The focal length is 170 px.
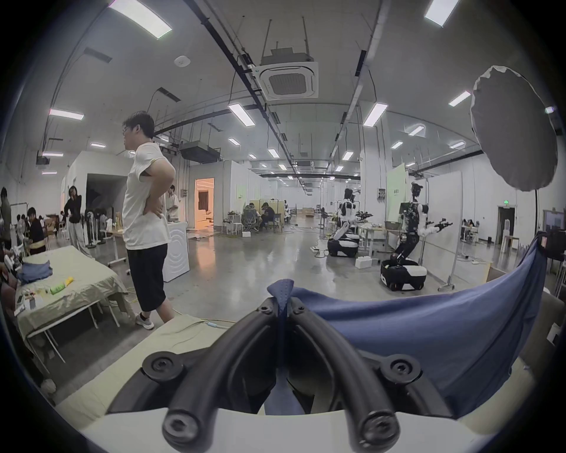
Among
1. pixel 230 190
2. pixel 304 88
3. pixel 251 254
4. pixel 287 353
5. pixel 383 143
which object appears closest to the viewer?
pixel 287 353

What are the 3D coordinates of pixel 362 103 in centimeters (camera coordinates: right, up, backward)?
(289.0, 452.4, -457.7)

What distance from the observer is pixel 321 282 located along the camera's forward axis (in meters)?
2.404

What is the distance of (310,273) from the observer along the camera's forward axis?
9.012ft

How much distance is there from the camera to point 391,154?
4.796 m

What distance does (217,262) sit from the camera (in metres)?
3.101

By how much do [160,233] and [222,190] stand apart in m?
6.147

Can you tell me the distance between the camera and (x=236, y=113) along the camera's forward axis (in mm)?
3400

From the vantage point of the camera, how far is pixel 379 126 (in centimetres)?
476.9

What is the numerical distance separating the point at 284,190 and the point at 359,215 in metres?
4.335

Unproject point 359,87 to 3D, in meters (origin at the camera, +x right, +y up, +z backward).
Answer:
(1.902, 3.490, -2.929)

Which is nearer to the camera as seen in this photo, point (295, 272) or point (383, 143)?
point (295, 272)

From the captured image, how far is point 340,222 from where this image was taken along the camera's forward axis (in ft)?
12.492

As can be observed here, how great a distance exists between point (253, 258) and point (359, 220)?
244.1 centimetres

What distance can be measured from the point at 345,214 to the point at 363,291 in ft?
6.361

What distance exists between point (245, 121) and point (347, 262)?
430.6 centimetres

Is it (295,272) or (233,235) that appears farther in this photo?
(233,235)

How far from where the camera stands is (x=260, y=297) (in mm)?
1961

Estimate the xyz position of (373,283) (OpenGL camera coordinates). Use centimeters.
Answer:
(138.3, -86.6, -223.6)

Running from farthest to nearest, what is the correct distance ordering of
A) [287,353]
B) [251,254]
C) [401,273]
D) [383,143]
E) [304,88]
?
[383,143] → [251,254] → [304,88] → [401,273] → [287,353]

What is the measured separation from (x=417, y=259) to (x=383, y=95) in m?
5.294

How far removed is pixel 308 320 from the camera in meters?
0.077

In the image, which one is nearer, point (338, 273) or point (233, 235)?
point (338, 273)
